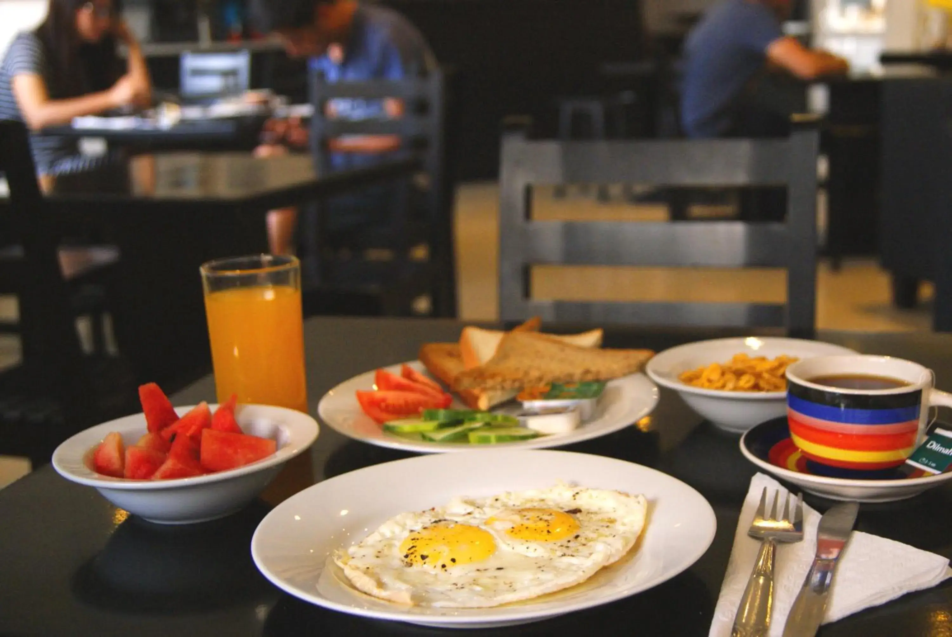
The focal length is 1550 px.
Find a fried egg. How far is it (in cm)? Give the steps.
Location: (494, 547)
Edge pixels: (346, 572), (643, 521)
Size in pixels = √((643 - 346)² + (572 - 521)²) = 301 px
Physical size ≈ 16.5 cm
Distance = focal length × physical size / size in pixels = 1550 × 16.5 / 301 = 85.0 cm
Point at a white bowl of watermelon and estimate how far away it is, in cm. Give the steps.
Location: (186, 458)
Edge pixels: (58, 471), (315, 439)
Size in pixels = √((315 - 58)² + (471 - 439)²) = 259 px
Physical size ≈ 15.6 cm
Distance = focal length × physical size / size in pixels = 1550 × 15.6 / 259 = 93.4 cm
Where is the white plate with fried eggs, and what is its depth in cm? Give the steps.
Location: (484, 537)
Edge pixels: (251, 548), (712, 526)
Size in pixels = √((712 - 251)² + (548 - 526)²) = 462 px
Physical size ≈ 25.5 cm
Distance = focal length × physical size / size in pixels = 1550 × 25.5 / 462 = 85.6 cm
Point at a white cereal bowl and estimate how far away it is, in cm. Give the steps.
Location: (193, 489)
Edge pixels: (64, 477), (315, 439)
Size in pixels = √((315 - 64)² + (477 - 439)²) = 254 px
Physical size ≈ 15.1 cm
Distance = focal length × physical size / size in pixels = 1550 × 15.1 / 254 = 92.1 cm
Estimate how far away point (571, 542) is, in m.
0.848
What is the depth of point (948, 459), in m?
0.947
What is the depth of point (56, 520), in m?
0.939
